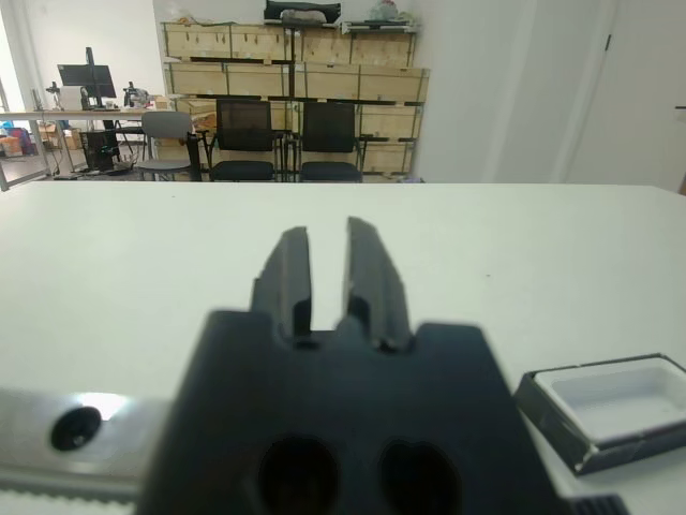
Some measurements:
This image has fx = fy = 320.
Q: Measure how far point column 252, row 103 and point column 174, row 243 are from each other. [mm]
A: ~2225 mm
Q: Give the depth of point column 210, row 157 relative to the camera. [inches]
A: That's 91.9 in.
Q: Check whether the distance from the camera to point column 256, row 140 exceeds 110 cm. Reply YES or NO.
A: YES
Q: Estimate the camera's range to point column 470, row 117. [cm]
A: Depth: 214.3 cm.
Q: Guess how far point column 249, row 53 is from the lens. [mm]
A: Roughly 2404 mm from the viewpoint.
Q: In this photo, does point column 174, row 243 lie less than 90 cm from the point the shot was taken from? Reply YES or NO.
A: YES
